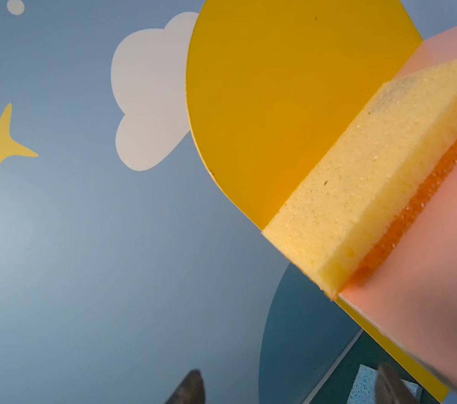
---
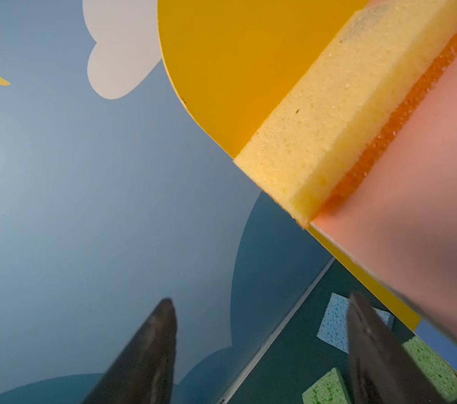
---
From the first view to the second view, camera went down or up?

down

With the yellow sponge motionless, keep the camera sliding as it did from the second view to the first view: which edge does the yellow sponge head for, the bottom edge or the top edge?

the bottom edge

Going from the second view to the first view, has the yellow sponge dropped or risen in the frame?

dropped

